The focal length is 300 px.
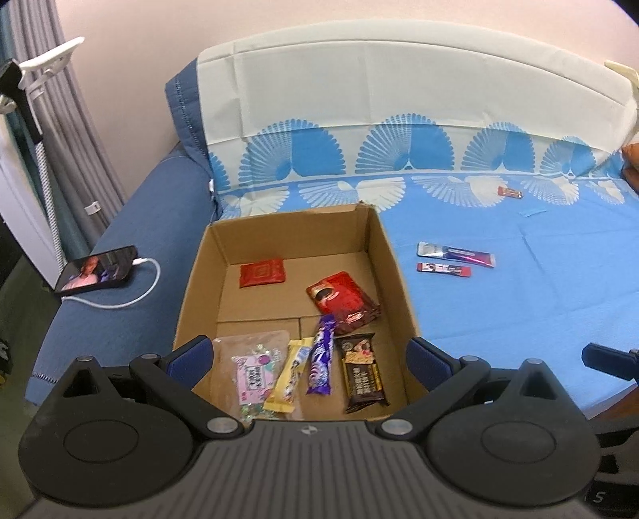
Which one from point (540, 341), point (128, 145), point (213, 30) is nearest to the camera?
point (540, 341)

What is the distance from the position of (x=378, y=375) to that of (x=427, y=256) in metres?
0.286

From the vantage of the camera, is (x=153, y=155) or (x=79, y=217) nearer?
(x=79, y=217)

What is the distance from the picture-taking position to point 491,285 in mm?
477

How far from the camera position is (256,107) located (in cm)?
63.2

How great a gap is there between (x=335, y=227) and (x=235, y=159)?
35.9 centimetres

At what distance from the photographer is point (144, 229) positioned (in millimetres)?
477

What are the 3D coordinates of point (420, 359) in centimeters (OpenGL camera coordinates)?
(4.8, -4.1, -12.0)

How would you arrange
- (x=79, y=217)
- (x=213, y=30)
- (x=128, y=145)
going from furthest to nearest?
(x=128, y=145), (x=79, y=217), (x=213, y=30)

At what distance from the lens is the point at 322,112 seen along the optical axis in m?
0.646

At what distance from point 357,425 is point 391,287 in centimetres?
36.0

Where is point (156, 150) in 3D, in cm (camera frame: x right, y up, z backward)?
(-54.6, 40.8, -88.4)

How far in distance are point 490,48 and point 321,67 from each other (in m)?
0.464

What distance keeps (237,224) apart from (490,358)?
18.55 inches

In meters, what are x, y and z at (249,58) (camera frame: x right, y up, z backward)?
(-0.147, 0.494, -0.567)

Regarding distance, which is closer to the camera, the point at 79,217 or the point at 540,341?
the point at 540,341

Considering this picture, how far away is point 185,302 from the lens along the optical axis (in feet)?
1.223

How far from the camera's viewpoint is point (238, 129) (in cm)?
65.7

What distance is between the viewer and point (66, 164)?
588 mm

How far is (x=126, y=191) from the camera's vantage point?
0.981 meters

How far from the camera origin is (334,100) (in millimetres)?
629

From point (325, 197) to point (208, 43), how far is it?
0.584 m

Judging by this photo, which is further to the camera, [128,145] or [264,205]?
[128,145]
